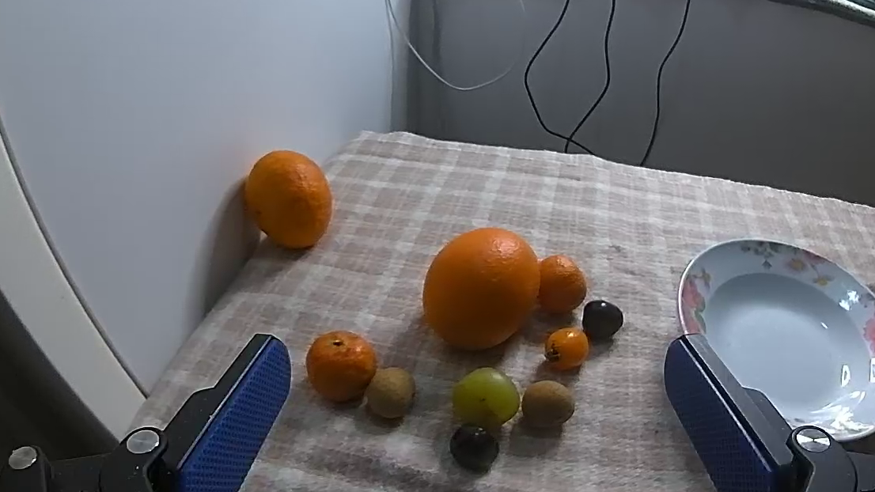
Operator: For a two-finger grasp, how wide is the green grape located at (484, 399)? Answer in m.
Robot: 0.03 metres
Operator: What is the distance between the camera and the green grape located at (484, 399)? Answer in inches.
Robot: 9 inches
